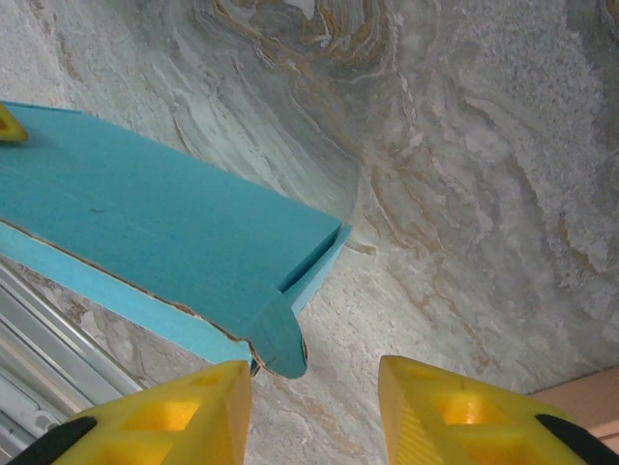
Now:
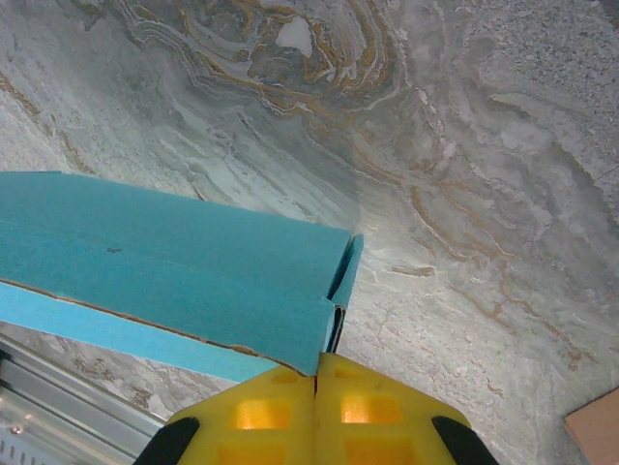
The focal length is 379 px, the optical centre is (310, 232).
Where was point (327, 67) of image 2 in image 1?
[323, 33]
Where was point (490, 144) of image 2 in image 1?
[454, 143]
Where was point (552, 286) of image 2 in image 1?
[479, 290]
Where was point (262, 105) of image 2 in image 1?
[255, 54]
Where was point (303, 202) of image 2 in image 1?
[271, 157]
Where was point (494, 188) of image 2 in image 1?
[448, 185]
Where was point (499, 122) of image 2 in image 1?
[467, 124]
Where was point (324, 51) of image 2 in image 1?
[324, 18]
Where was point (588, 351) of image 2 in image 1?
[496, 359]
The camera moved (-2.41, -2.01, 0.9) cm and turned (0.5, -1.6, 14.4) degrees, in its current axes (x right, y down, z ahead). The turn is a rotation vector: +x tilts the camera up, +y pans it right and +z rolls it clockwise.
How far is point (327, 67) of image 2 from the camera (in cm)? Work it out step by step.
In image 1: (323, 33)
Lens distortion: small
Corrected for the turn = (323, 33) rotated by (-0.5, 1.6, -14.4) degrees = (284, 39)
Shift in x = 284 - 327 = -43 px
Pixels from centre = 284 - 310 = -26 px
Depth = (focal length * move right - pixels from centre * move ahead) / shift = (379 * (-2.41) - (-26) * 0.9) / (-43) = (-913.39 - (-23.4)) / (-43) = -889.99 / (-43) = 20.7 cm
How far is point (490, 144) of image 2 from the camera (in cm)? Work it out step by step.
In image 1: (454, 143)
Lens distortion: small
Corrected for the turn = (454, 143) rotated by (-0.5, 1.6, -14.4) degrees = (439, 111)
Shift in x = 439 - 490 = -51 px
Pixels from centre = 439 - 310 = 129 px
Depth = (focal length * move right - pixels from centre * move ahead) / shift = (379 * (-2.41) - 129 * 0.9) / (-51) = (-913.39 - 116.1) / (-51) = -1029.49 / (-51) = 20.2 cm
